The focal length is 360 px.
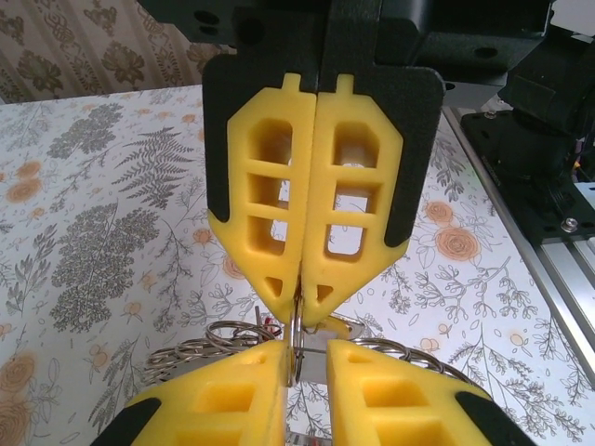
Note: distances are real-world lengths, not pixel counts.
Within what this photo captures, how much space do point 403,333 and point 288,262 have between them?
0.741ft

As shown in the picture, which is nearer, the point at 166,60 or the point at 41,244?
the point at 41,244

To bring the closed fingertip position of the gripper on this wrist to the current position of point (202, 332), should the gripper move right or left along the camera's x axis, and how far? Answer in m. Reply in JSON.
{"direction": "left", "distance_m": 0.084}

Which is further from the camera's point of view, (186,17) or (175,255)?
(175,255)

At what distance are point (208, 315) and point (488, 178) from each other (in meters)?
0.321

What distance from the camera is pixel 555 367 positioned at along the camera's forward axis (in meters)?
0.263

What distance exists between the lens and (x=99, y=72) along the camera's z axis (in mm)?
604

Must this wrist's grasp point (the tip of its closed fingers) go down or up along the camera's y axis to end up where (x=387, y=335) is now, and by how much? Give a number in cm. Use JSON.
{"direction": "down", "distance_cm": 5.5}

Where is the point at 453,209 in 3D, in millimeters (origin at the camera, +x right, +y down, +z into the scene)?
(156, -14, 368)

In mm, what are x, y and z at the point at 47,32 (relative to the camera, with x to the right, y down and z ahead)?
(-390, -294, 553)

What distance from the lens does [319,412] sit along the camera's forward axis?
0.841 feet

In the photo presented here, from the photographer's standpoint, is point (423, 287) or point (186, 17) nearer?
point (186, 17)

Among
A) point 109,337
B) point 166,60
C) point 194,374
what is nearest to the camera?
point 194,374

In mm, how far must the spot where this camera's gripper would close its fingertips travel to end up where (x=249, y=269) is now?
27

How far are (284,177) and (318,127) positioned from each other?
1.4cm

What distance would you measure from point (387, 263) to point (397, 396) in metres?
0.031

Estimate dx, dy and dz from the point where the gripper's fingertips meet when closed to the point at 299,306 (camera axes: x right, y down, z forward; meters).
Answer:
(-0.002, -0.011, 0.007)

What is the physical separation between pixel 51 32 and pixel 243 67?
654 millimetres

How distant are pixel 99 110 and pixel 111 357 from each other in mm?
406

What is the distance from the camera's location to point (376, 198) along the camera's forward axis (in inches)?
3.44

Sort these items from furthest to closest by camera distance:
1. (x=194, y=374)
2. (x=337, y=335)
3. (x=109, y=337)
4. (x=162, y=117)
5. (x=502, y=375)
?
(x=162, y=117)
(x=109, y=337)
(x=502, y=375)
(x=337, y=335)
(x=194, y=374)

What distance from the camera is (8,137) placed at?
20.20 inches

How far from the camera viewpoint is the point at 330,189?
0.281 ft

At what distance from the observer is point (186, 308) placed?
12.50 inches

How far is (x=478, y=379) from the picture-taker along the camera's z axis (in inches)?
10.31

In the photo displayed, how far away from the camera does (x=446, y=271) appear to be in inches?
12.67

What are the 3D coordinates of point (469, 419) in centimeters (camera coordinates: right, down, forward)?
(2.7, 3.1, 5.7)
